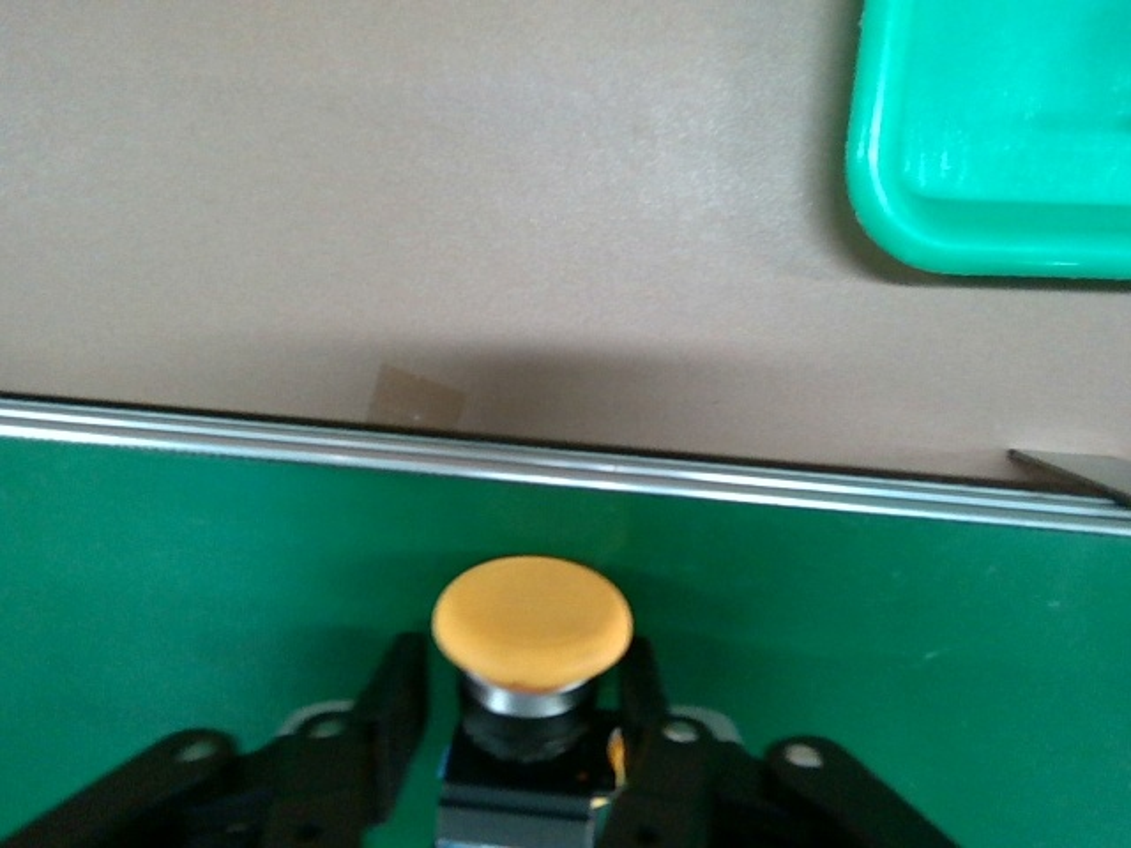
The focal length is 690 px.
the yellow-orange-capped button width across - 0.04 meters
